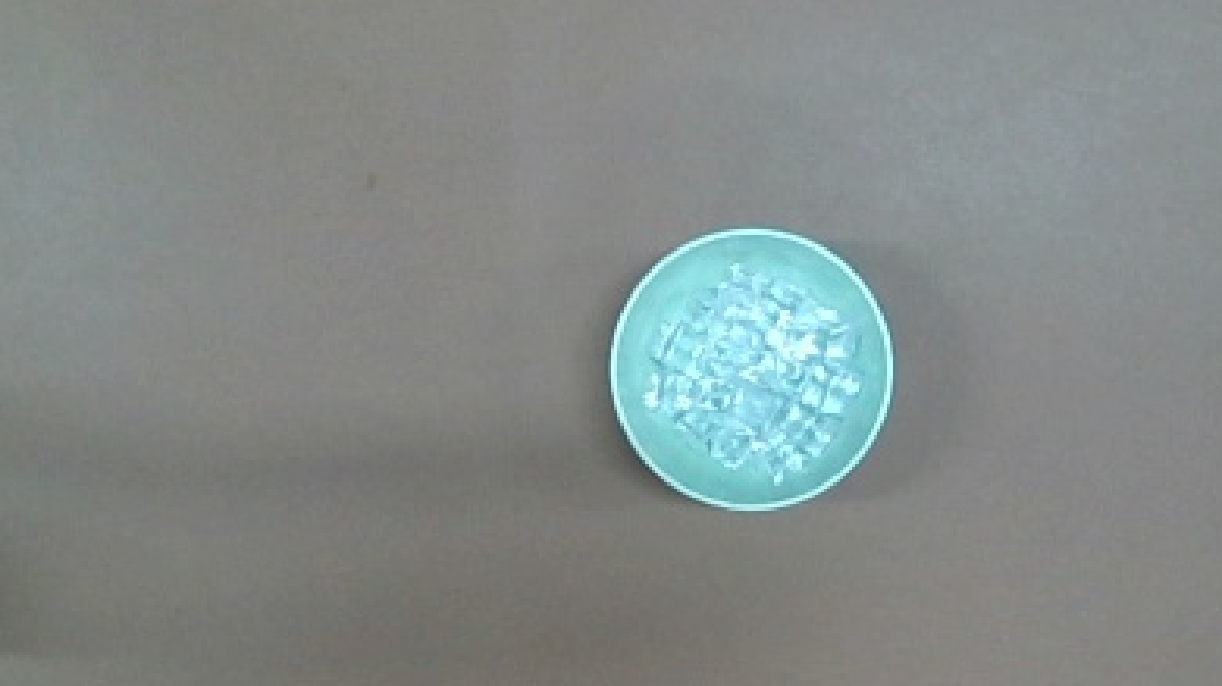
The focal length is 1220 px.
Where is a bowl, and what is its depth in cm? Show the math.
Position in the image: (640, 424)
Edges: (609, 371), (894, 371)
Size in the image = 894 - 609 = 285 px
Real size ~ 13.7 cm
Distance from the camera = focal length * real size / size in the image = 1220 * 13.7 / 285 = 58.6 cm
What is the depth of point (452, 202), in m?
0.620
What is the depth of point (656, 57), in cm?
60.5
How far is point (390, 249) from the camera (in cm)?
62.5
